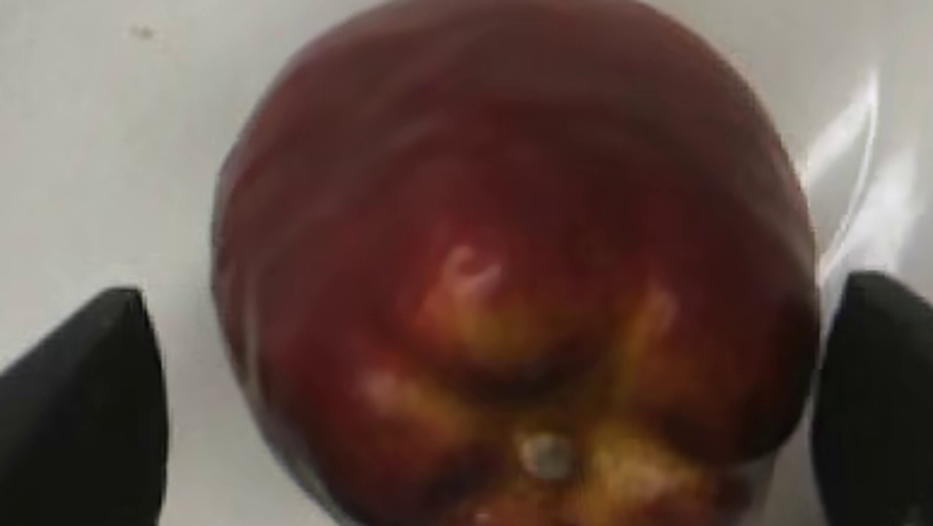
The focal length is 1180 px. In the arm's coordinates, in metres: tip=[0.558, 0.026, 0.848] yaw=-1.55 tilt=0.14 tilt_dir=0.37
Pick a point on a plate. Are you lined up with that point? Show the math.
Plate: pixel (22, 32)
Spot straight below the gripper: (495, 380)
Offset right in the picture ≈ -0.065 m
Offset up in the picture ≈ 0.026 m
Picture right, in the arm's axes = (cos(yaw), sin(yaw)) = (cos(-1.55), sin(-1.55)) = (0.021, -1.000)
Picture up, in the arm's axes = (-sin(yaw), cos(yaw)) = (1.000, 0.021)
Move = offset right × picture right + offset up × picture up = -0.065 × (0.021, -1.000) + 0.026 × (1.000, 0.021) = (0.025, 0.066) m
Goal = tip + move = (0.558, 0.026) + (0.025, 0.066) = (0.583, 0.092) m
Length of the move = √(0.025² + 0.066²) = 0.071 m
Lined up (within 0.02 m)? 0.071 ≥ 0.02, so no
